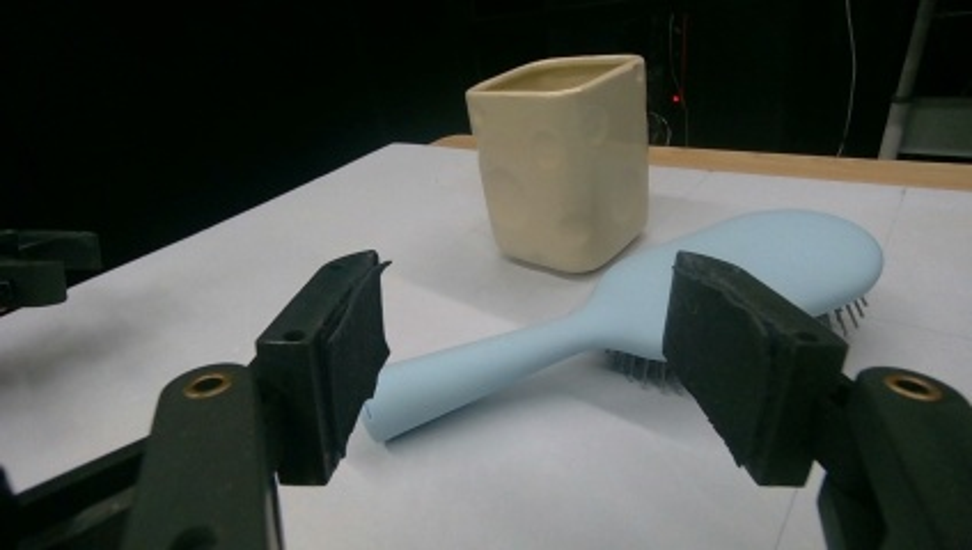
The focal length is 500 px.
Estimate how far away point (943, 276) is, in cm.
23.6
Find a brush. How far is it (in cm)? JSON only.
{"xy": [812, 255], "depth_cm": 19.5}
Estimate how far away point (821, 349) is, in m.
0.07
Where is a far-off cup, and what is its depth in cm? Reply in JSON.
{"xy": [558, 120], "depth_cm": 23.9}
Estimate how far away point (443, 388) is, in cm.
20.0
